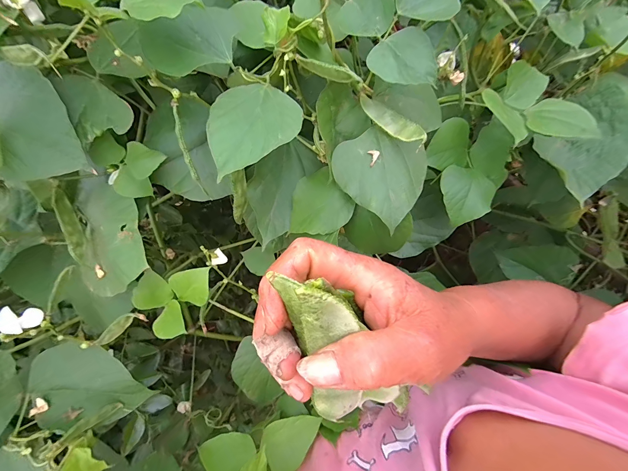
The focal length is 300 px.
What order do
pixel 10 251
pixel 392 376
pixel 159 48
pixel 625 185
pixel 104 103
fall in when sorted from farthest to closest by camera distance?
pixel 625 185 > pixel 10 251 > pixel 104 103 > pixel 159 48 > pixel 392 376

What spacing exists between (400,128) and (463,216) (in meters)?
0.125

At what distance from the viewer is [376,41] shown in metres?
0.215

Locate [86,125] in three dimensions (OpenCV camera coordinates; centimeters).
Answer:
(-16.4, -7.9, 21.5)

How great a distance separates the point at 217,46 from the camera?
19.3cm

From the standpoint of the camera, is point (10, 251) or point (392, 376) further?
point (10, 251)

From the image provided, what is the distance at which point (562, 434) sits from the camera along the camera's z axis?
0.180 meters

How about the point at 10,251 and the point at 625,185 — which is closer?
the point at 10,251

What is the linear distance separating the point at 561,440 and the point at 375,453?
0.460ft

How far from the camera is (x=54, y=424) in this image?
0.249 m

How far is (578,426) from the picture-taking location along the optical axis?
17.8cm

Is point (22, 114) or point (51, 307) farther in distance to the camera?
point (51, 307)

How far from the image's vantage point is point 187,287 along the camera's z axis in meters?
0.265

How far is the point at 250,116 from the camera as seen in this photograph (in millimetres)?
193

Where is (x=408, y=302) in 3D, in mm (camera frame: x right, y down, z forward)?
(47, 33, 148)

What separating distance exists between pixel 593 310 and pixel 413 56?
0.276 meters

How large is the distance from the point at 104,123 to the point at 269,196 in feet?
0.433

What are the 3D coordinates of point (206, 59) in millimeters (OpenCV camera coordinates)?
(-68, -112, 190)

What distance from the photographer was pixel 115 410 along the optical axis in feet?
0.845

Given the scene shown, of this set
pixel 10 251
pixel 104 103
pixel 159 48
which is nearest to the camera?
pixel 159 48

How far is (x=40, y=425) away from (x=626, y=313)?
0.459 m

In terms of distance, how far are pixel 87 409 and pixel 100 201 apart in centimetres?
18.1

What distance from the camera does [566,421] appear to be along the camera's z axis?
0.185m
